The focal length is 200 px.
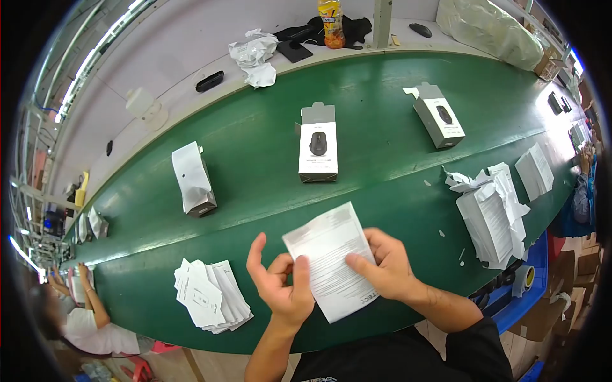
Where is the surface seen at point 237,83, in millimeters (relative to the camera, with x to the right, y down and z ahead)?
(-228, -363, 502)

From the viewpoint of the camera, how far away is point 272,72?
1.566ft

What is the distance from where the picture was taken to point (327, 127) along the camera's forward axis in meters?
0.369

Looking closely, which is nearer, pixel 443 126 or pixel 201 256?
pixel 443 126

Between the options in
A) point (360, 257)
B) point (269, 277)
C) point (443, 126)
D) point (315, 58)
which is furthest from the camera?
point (315, 58)

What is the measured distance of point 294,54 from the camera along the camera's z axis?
19.36 inches

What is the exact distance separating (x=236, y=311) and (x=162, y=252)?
0.930 ft

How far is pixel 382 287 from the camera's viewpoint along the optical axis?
0.732ft

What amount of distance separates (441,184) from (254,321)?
19.27 inches

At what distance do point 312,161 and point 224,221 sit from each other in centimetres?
23.6

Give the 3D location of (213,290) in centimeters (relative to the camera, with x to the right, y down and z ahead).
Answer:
(-18.1, 17.1, 30.8)

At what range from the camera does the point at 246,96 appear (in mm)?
486

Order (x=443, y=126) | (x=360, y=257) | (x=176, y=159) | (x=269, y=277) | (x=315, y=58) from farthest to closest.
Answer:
(x=315, y=58)
(x=176, y=159)
(x=443, y=126)
(x=360, y=257)
(x=269, y=277)

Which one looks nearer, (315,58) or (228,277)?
(228,277)

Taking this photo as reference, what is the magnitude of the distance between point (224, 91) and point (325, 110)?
359mm

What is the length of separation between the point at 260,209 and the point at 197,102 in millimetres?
458

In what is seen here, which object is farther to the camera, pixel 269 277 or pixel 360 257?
pixel 360 257

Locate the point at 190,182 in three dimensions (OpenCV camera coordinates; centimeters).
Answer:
(-24.5, -3.5, 34.7)

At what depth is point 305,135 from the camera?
373 mm

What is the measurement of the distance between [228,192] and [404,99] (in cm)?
49.9

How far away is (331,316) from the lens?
24.0 cm

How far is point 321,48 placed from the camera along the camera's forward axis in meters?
0.486

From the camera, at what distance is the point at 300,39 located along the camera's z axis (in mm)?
506
